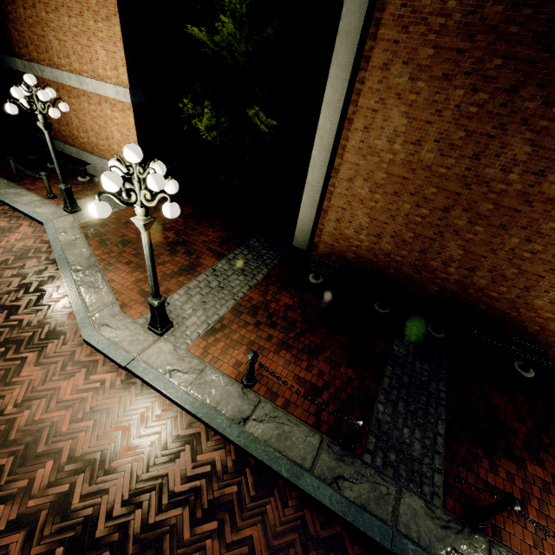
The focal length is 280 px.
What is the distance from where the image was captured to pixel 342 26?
6.19m

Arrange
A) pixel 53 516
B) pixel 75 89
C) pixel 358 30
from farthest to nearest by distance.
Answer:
pixel 75 89 → pixel 358 30 → pixel 53 516

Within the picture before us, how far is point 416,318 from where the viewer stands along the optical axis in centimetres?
750

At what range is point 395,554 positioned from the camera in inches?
145

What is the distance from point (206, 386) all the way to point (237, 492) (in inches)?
67.2

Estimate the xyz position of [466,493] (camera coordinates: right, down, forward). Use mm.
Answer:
(3009, 3435, 4406)

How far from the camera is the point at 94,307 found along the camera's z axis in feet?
20.3

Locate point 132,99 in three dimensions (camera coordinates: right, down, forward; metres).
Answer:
(-4.67, -5.72, 8.91)

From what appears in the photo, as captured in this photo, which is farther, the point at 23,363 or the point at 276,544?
the point at 23,363

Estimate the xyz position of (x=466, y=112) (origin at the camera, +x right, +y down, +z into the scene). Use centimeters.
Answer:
(367, -320, 538)

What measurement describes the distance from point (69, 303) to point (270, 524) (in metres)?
5.97

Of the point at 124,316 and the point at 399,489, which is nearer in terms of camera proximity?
the point at 399,489

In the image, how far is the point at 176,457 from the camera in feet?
14.1

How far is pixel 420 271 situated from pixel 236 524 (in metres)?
6.60

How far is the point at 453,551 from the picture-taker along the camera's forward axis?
3.80m

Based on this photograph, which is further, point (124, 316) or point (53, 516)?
point (124, 316)

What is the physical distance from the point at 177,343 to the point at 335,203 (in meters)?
5.27

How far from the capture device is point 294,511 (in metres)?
4.00

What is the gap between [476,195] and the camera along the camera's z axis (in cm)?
595

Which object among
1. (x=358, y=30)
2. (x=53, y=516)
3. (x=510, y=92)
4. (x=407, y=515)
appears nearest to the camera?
(x=53, y=516)

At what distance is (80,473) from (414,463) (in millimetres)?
5163

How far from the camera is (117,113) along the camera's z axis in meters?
9.55

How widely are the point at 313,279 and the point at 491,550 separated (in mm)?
5989
